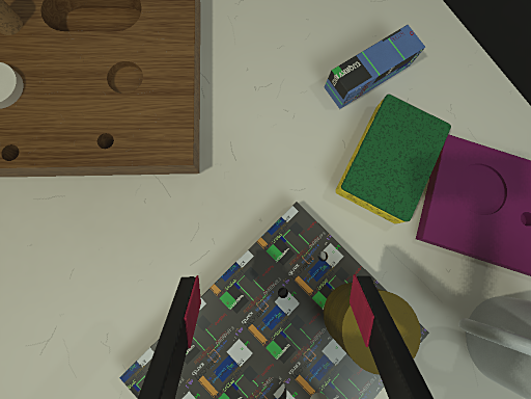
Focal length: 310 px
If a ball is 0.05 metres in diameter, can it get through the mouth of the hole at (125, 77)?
no
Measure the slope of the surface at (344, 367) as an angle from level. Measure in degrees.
0 degrees
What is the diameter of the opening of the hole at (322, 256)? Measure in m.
0.01 metres
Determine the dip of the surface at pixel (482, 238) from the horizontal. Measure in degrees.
0 degrees
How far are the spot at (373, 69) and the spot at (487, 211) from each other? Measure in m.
0.17 metres
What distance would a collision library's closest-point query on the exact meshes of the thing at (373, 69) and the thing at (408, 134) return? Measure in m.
0.02 metres
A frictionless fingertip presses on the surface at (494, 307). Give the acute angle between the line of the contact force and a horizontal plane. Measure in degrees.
0 degrees
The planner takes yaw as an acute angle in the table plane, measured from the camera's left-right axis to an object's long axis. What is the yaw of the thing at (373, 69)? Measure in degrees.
33 degrees
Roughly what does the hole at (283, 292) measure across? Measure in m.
0.01 metres
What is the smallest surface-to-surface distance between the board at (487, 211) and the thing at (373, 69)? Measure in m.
0.08 metres
